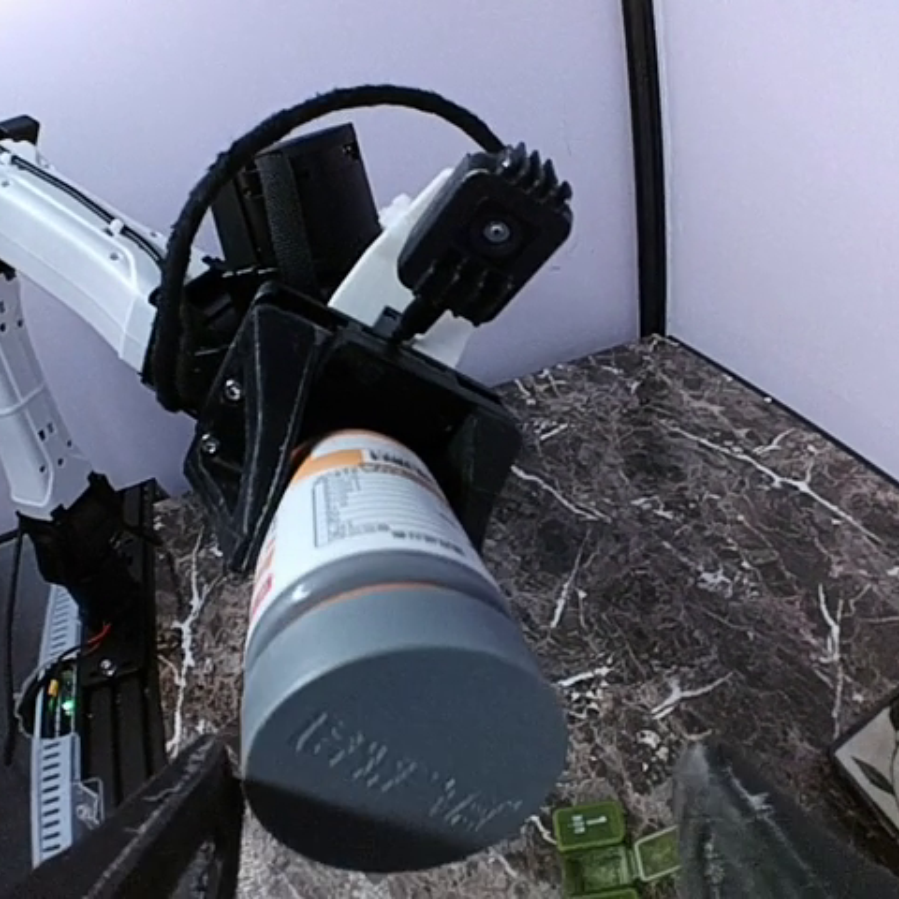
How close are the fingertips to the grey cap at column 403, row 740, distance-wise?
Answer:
1.6 cm
